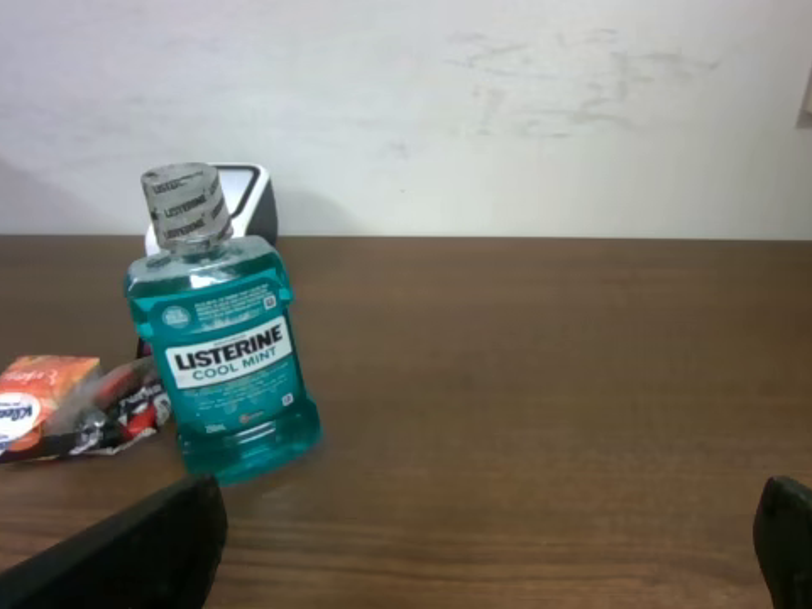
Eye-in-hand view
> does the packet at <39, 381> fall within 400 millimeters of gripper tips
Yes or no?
Yes
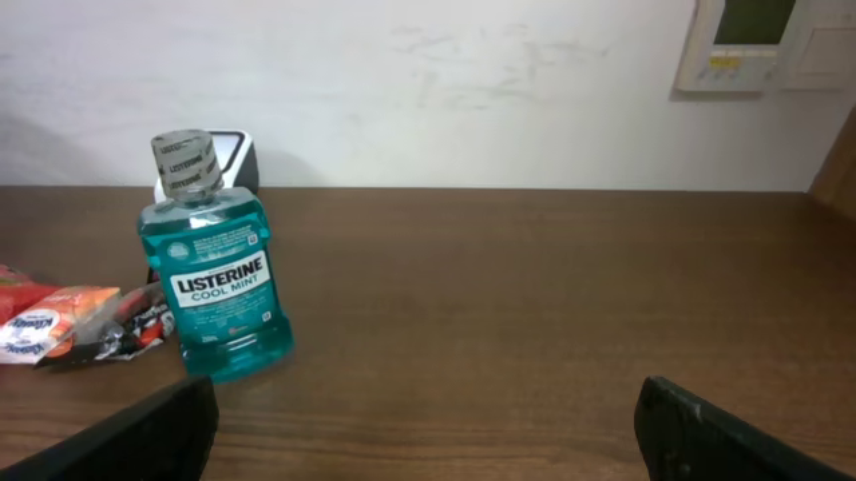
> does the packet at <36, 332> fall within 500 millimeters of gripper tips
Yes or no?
Yes
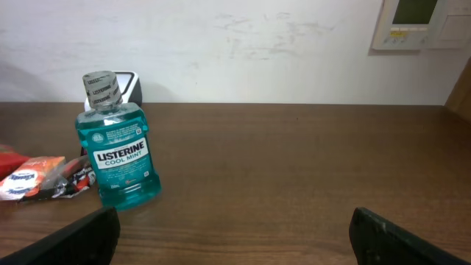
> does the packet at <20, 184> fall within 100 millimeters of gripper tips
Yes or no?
No
